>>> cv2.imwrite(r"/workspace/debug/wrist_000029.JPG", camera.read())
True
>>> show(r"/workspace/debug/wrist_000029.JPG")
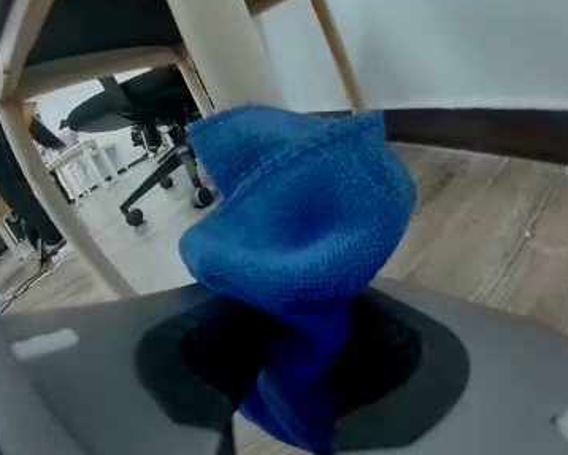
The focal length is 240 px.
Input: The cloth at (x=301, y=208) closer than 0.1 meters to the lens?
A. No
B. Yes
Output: B
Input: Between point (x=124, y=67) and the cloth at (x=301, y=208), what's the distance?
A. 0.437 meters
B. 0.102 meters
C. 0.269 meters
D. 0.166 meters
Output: A
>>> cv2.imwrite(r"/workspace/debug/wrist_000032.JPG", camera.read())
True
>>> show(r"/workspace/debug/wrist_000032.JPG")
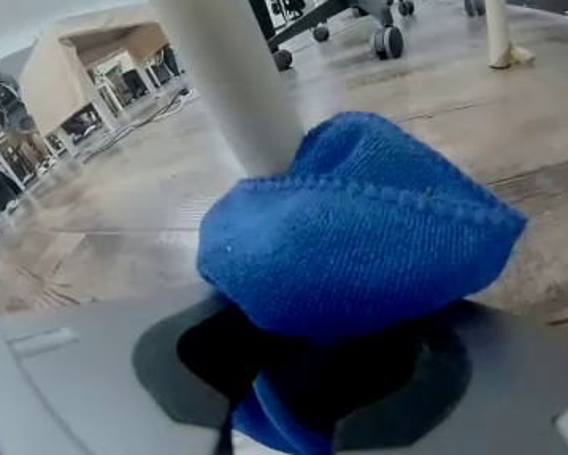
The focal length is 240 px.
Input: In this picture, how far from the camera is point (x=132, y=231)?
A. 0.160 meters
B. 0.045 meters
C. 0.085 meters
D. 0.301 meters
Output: D
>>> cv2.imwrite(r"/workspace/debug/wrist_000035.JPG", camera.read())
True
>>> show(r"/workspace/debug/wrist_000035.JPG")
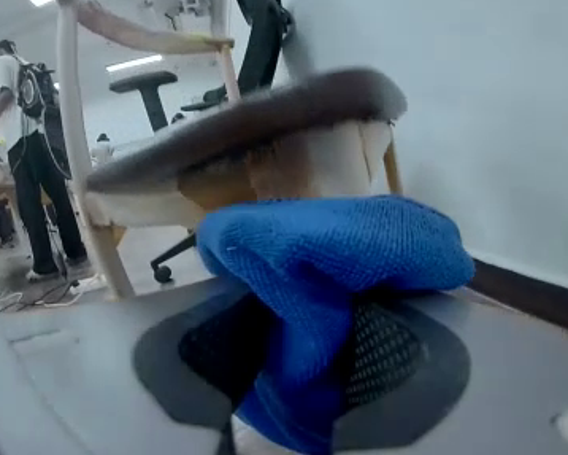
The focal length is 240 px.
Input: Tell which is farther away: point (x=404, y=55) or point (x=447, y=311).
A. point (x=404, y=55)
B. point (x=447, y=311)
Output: A
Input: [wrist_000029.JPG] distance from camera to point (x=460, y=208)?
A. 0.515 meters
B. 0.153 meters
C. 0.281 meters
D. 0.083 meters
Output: C
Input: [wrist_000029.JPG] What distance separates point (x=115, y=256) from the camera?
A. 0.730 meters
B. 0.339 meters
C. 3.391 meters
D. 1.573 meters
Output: A
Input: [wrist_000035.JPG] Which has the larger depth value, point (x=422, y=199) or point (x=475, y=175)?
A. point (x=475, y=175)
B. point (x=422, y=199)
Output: B
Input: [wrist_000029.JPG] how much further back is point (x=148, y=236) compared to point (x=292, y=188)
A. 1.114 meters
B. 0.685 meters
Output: B
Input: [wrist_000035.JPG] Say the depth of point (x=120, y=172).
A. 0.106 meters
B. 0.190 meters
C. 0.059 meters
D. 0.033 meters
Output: B
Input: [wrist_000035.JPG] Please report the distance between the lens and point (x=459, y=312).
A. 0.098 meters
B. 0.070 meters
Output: B
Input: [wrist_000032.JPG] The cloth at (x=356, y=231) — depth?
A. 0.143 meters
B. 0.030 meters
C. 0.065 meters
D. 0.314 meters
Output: C
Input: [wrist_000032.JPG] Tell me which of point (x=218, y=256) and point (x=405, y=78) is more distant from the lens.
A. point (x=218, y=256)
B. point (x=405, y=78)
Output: B
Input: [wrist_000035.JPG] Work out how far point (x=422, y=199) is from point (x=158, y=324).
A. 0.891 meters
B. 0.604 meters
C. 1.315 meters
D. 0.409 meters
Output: B
